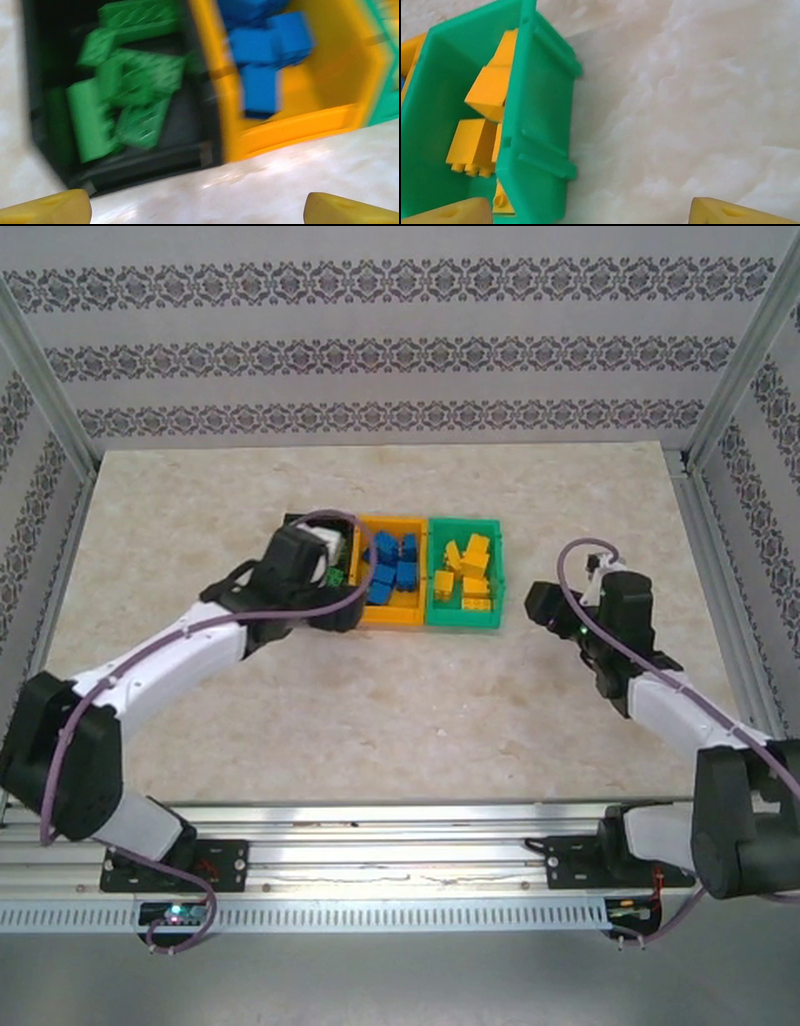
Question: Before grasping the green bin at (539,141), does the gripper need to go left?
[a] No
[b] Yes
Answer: b

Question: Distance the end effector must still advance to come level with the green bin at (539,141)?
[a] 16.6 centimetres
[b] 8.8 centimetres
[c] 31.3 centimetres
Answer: b

